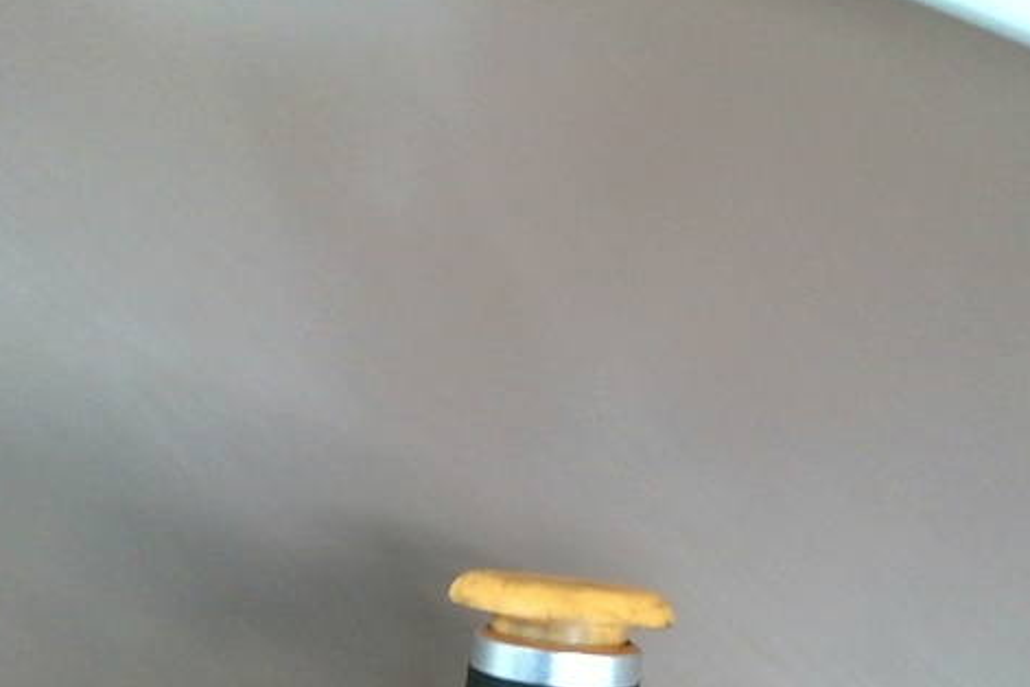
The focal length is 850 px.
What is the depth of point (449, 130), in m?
0.292
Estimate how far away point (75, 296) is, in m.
0.282
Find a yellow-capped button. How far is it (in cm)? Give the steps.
Pixel: (543, 609)
Edges: (450, 599), (670, 623)
Apparent span = √((670 - 450)² + (623 - 599)²) = 221 px
Physical span ≈ 3.7 cm
Distance = focal length × physical span / apparent span = 850 × 3.7 / 221 = 14.2 cm
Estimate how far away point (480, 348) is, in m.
0.275
